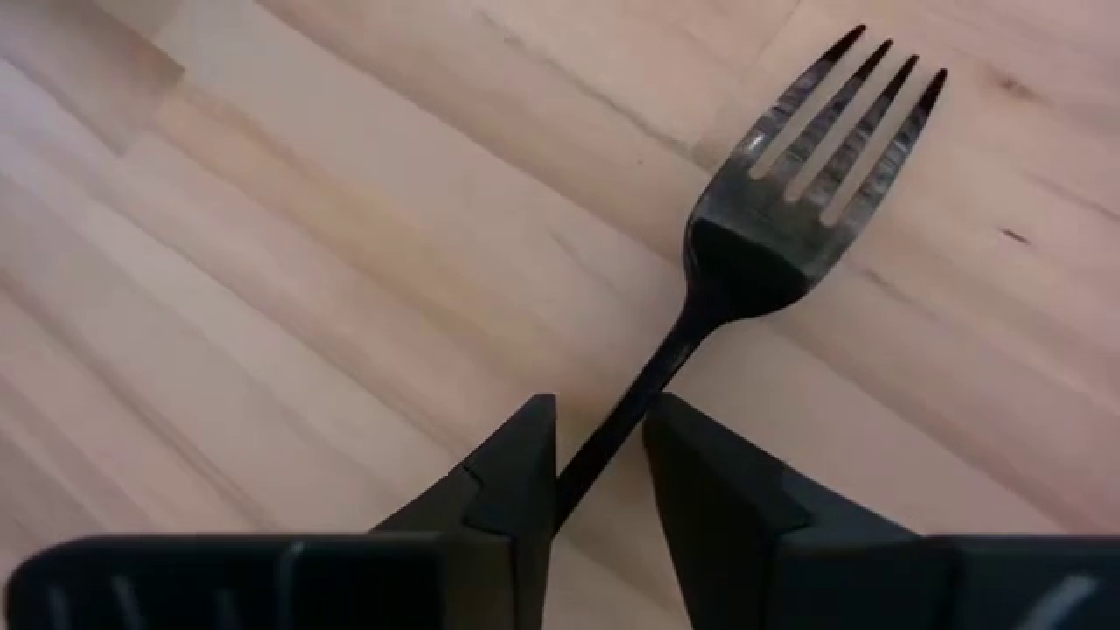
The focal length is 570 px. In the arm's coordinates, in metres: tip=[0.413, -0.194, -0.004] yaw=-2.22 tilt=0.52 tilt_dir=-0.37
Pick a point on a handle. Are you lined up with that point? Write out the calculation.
Handle: pixel (595, 459)
Going straight down, the gripper lands at: (610, 414)
Gap right in the picture ≈ -0.003 m
Gap up in the picture ≈ -0.008 m
Picture right, in the arm's axes = (cos(yaw), sin(yaw)) = (cos(-2.22), sin(-2.22)) = (-0.605, -0.797)
Picture up, in the arm's axes = (-sin(yaw), cos(yaw)) = (0.797, -0.605)
Move = gap right * picture right + gap up * picture up = -0.003 * (-0.605, -0.797) + (-0.008) * (0.797, -0.605) = (-0.005, 0.007) m
New position = tip + move = (0.413, -0.194) + (-0.005, 0.007) = (0.408, -0.187) m
Length of the move = sqrt((-0.005)^2 + 0.007^2) = 0.009 m
Lined up (within 0.02 m)? 0.009 < 0.02, so yes
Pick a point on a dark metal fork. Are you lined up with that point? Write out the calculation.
Dark metal fork: pixel (753, 238)
Going straight down, the gripper lands at: (610, 414)
Gap right in the picture ≈ 0.024 m
Gap up in the picture ≈ 0.028 m
Picture right, in the arm's axes = (cos(yaw), sin(yaw)) = (cos(-2.22), sin(-2.22)) = (-0.605, -0.797)
Picture up, in the arm's axes = (-sin(yaw), cos(yaw)) = (0.797, -0.605)
Move = gap right * picture right + gap up * picture up = 0.024 * (-0.605, -0.797) + 0.028 * (0.797, -0.605) = (0.008, -0.036) m
New position = tip + move = (0.413, -0.194) + (0.008, -0.036) = (0.421, -0.230) m
Length of the move = sqrt(0.008^2 + (-0.036)^2) = 0.037 m
Lined up (within 0.02 m)? 0.037 >= 0.02, so no
